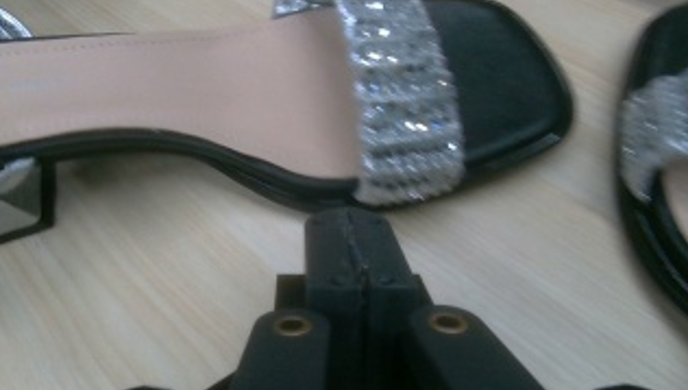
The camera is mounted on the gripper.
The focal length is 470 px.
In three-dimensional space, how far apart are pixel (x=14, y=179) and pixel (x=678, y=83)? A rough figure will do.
20 centimetres
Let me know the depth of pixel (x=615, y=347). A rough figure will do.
13 centimetres
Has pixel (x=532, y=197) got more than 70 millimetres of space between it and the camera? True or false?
True
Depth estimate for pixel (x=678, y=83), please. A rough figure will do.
14 centimetres
